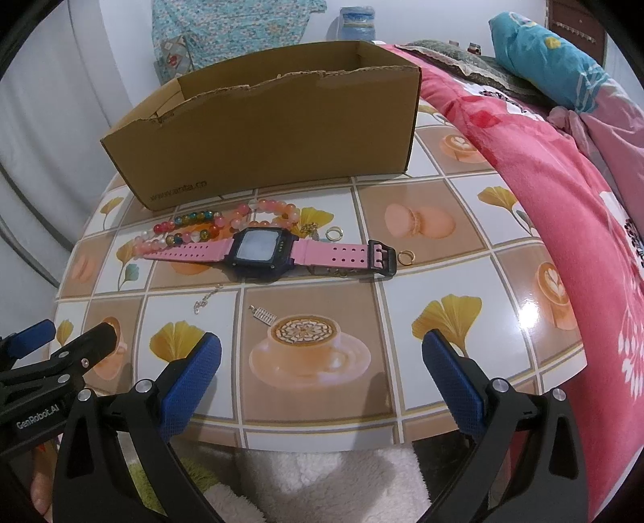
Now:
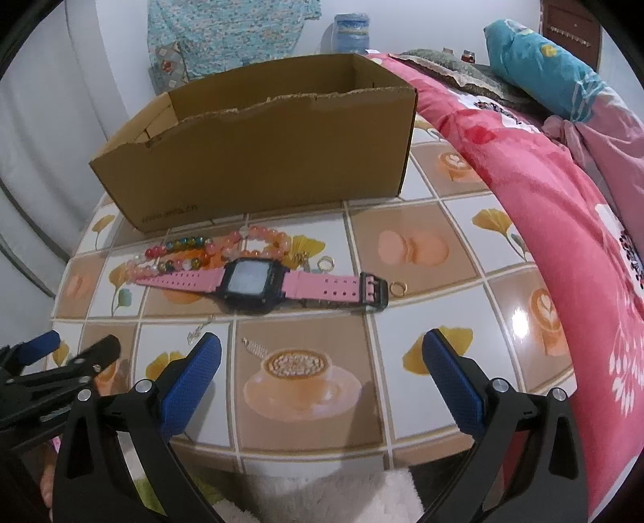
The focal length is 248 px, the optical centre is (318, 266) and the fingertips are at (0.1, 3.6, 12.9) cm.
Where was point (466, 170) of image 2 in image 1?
[471, 151]
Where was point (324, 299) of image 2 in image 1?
[332, 265]
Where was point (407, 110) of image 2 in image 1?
[412, 88]
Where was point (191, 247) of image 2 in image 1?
[200, 221]
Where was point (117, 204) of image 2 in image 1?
[127, 181]
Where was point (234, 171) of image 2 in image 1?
[244, 145]
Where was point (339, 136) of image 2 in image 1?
[346, 111]
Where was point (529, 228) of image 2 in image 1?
[535, 207]
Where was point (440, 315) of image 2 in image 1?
[448, 283]
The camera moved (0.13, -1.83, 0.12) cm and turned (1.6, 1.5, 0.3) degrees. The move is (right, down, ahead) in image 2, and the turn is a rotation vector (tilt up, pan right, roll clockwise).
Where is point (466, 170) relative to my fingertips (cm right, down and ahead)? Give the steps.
In image 1: (471, 151)
Lens distortion: too large to triangulate
Depth by eye ≈ 23.8 cm
Right of the camera ≈ 17.4 cm
Down from the camera ≈ -11.3 cm
Offset = (right, down, depth) - fingertips = (17.4, -11.3, 23.8) - (0.1, 3.6, 12.9) = (17.3, -14.9, 10.9) cm
Between the fingers? no
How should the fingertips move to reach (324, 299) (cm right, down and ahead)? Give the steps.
In image 1: (332, 265)
Lens distortion: small
With the camera's turn undone = (332, 265) rotated by (-1.6, -1.5, -0.3) degrees = (326, 272)
Disparity in y = 272 - 299 = -27 px
Pixels from centre = 272 - 266 = 6 px
Depth = (focal length * move down - pixels from centre * move ahead) / disparity = (248 * (-1.83) - 6 * 0.12) / (-27) = (-453.84 - 0.72) / (-27) = -454.56 / (-27) = 16.8 cm
Right of the camera = (x - centre x) * depth / focal length = (324 - 318) * 16.8 / 248 = 0.4 cm
Down from the camera = (y - centre y) * depth / focal length = (299 - 266) * 16.8 / 248 = 2.2 cm
Offset = (right, down, depth) - fingertips = (0.4, 2.2, 16.8) - (0.1, 3.6, 12.9) = (0.3, -1.4, 3.9) cm
Between the fingers? no
